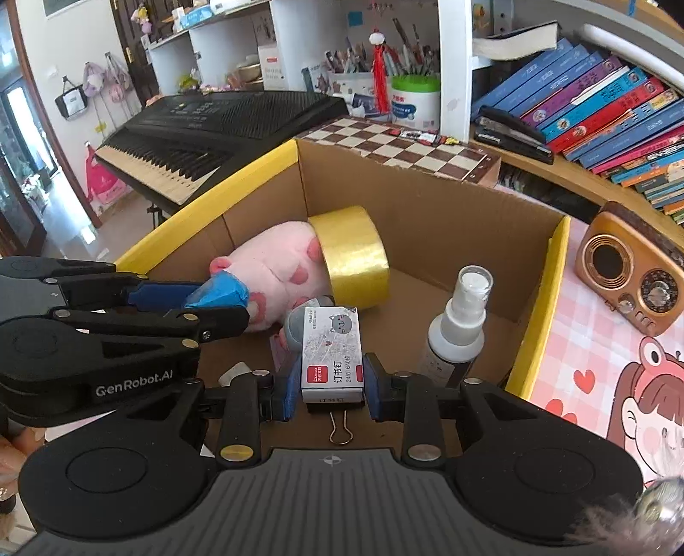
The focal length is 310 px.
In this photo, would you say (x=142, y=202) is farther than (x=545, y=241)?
Yes

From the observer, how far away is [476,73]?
37.4 centimetres

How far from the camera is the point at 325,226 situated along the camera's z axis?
0.24 metres

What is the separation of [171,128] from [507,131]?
724 millimetres

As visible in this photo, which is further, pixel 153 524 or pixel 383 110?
pixel 383 110

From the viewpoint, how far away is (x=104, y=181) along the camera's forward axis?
1789mm

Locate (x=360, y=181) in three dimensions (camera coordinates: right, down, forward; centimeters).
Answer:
(2.6, -8.6, 25.9)

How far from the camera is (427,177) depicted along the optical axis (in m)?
0.22

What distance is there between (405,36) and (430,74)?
0.12 meters

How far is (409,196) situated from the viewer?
23.7 cm

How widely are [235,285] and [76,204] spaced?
2590 mm

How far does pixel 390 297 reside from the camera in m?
0.28

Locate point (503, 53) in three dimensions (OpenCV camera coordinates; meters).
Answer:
(0.233, -0.309, 0.297)

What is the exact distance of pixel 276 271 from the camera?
0.23m

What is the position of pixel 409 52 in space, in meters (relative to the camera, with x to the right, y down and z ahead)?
(0.165, -0.479, 0.519)

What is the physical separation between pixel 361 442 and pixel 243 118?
59.3 centimetres

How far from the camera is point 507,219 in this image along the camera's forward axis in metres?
0.19

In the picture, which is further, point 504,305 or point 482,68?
point 482,68

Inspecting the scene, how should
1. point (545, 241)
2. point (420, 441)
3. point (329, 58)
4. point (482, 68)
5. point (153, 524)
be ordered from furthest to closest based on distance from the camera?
point (329, 58)
point (482, 68)
point (545, 241)
point (420, 441)
point (153, 524)

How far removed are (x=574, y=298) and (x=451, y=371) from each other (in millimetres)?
202

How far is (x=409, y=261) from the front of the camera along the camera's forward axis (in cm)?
28.4

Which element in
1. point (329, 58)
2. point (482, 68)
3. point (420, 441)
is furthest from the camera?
point (329, 58)

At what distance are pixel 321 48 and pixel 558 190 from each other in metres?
0.61
